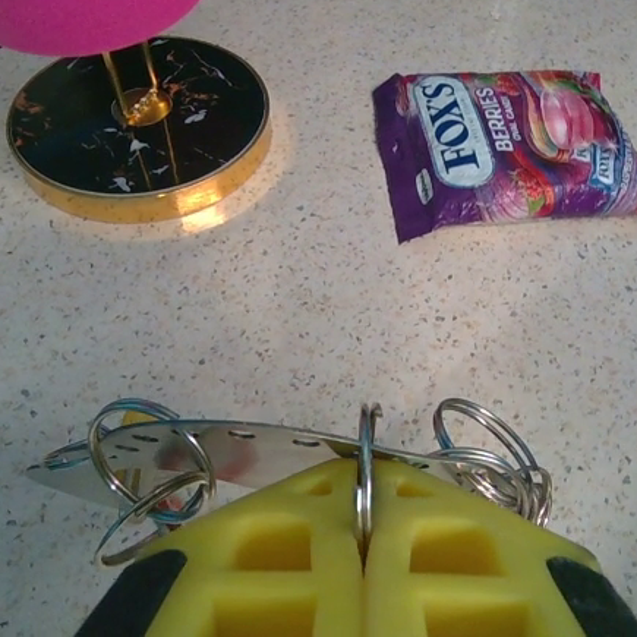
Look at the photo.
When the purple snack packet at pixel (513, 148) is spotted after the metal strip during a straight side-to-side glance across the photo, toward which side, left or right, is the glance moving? right
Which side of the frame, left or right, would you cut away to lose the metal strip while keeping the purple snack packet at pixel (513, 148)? left
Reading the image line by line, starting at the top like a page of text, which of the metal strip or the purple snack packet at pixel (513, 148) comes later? the metal strip
